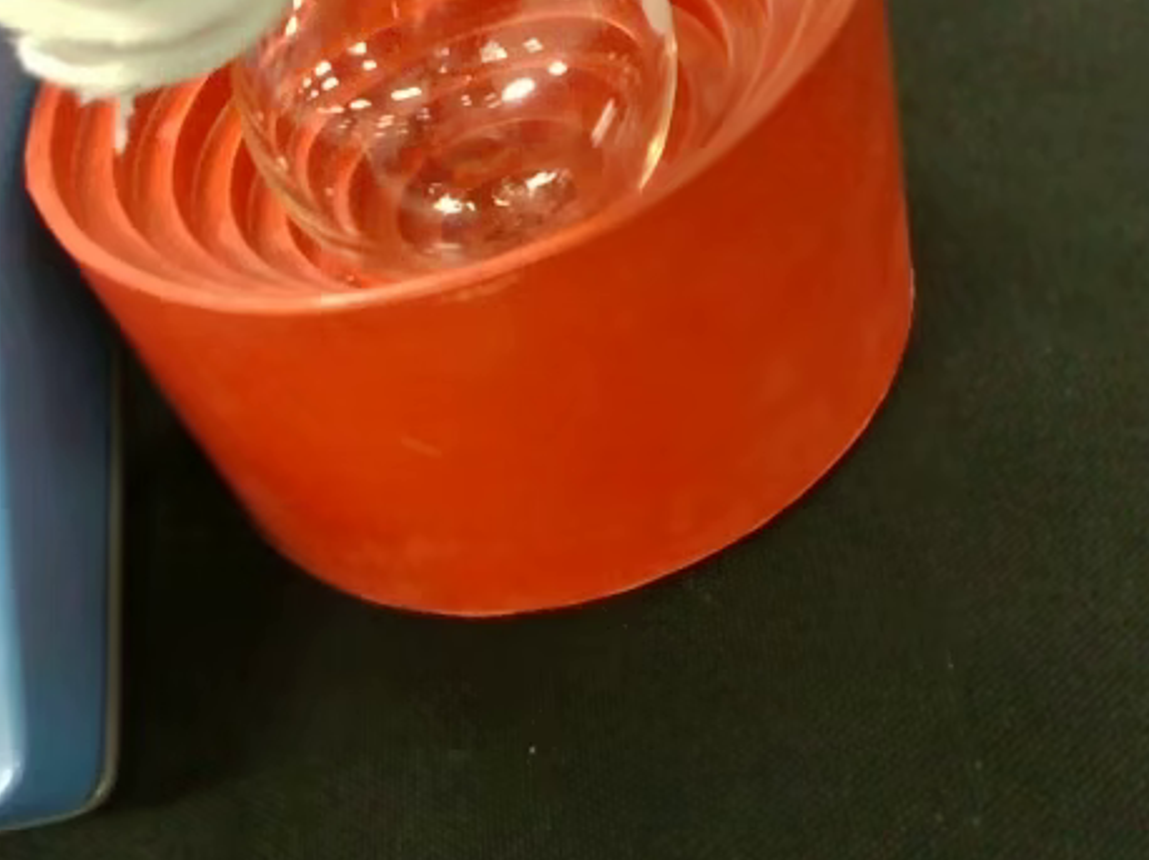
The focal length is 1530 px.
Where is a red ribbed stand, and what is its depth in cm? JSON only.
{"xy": [533, 404], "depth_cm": 14.6}
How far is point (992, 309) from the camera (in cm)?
18.0
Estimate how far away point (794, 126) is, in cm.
14.1
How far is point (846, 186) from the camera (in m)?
0.15
